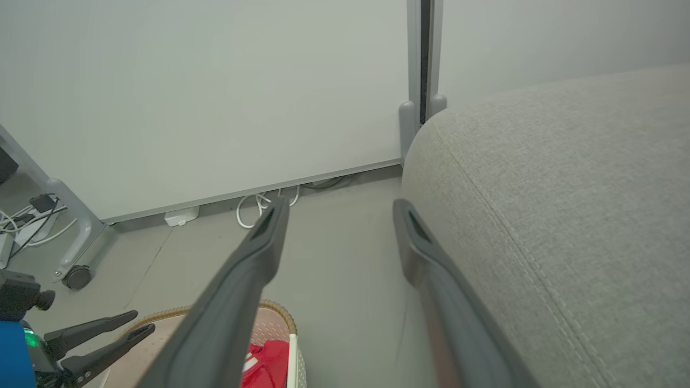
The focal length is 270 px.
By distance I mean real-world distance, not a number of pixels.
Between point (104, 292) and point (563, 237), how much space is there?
3.026 ft

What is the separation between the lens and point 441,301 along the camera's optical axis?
0.066m

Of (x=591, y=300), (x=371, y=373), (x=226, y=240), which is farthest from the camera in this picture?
(x=226, y=240)

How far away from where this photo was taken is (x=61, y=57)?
49.6 centimetres

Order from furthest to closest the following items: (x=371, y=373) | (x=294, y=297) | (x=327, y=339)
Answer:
(x=294, y=297) → (x=327, y=339) → (x=371, y=373)

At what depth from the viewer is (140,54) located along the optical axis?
20.26 inches

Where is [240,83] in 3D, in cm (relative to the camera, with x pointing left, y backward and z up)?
(22.6, -57.4, 23.9)

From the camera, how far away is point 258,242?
8.1cm

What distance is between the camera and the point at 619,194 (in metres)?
0.174

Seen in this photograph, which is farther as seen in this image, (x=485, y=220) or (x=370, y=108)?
(x=370, y=108)

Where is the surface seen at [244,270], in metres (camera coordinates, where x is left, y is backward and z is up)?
(0.027, -0.072, -0.022)

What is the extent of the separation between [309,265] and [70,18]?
686mm

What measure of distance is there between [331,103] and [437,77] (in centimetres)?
26.0

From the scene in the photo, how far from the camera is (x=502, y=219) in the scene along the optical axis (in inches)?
8.09

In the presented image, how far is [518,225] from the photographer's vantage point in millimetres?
194

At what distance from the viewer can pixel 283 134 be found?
66.0cm

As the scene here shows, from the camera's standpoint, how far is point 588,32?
0.575 meters

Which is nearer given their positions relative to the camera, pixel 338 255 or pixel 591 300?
pixel 591 300

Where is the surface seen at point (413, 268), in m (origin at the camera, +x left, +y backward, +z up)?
(-0.022, -0.083, -0.024)

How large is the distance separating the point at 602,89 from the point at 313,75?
49.1 cm

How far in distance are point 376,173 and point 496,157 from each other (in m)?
0.589

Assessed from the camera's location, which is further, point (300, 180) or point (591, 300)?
point (300, 180)

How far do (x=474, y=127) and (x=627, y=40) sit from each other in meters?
0.688
